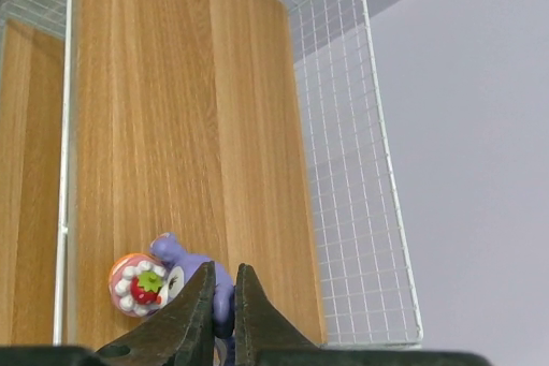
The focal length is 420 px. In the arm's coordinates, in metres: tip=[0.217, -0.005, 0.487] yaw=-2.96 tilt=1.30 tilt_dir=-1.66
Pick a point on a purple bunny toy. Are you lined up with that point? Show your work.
Purple bunny toy: at (172, 257)
Where the gripper would land, going straight down: (158, 286)
Gap right in the image ~ 0.002 m
Gap up in the image ~ 0.013 m
Image right, in the arm's axes = (cos(yaw), sin(yaw)) = (cos(-2.96), sin(-2.96)) = (-0.984, -0.181)
Image up, in the arm's axes = (-sin(yaw), cos(yaw)) = (0.181, -0.984)
Move = gap right * image right + gap up * image up = 0.002 * (-0.984, -0.181) + 0.013 * (0.181, -0.984) = (0.000, -0.013) m
Goal = tip + move = (0.217, -0.005) + (0.000, -0.013) = (0.217, -0.018) m
Distance to move = sqrt(0.000**2 + (-0.013)**2) = 0.013 m
Lined up (within 0.02 m)? 0.013 < 0.02, so yes
